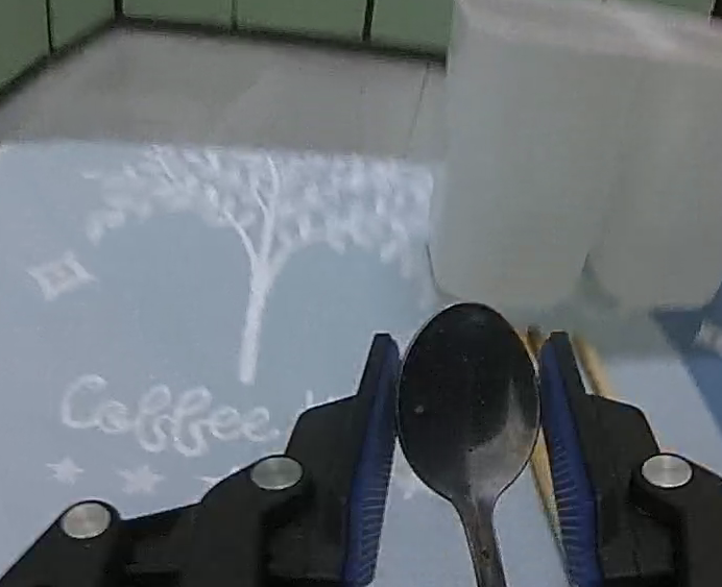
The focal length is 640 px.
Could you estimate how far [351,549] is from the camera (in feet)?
0.238

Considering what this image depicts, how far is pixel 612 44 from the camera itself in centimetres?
19.3

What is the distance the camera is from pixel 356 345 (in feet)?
0.825

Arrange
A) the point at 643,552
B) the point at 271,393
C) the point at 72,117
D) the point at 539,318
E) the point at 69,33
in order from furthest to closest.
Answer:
the point at 69,33
the point at 72,117
the point at 539,318
the point at 271,393
the point at 643,552

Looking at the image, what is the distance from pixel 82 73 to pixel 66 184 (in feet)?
5.630

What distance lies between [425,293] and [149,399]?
4.97 inches

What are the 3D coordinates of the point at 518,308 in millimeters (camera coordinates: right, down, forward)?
(68, 7, 273)

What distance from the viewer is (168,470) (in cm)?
19.9

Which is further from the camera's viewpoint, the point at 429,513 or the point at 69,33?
the point at 69,33

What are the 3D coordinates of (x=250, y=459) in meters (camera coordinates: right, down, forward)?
(-0.037, 0.055, 0.207)

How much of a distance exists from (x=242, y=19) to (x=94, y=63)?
542 mm

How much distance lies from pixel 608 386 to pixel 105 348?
0.196 meters

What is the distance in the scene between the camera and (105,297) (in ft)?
0.850

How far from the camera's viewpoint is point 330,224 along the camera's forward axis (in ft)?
1.028

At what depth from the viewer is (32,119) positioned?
4.911 ft

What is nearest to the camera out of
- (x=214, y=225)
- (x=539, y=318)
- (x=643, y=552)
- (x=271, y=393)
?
(x=643, y=552)

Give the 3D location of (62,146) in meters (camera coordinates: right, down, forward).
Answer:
(-0.185, -0.081, 0.352)

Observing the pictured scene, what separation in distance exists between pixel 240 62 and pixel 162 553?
2.025m

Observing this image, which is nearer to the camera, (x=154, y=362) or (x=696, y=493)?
(x=696, y=493)

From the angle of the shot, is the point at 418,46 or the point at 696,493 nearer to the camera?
the point at 696,493

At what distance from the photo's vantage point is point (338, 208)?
32.4 cm

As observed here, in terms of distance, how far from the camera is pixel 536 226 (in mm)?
246

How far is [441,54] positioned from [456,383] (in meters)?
2.060
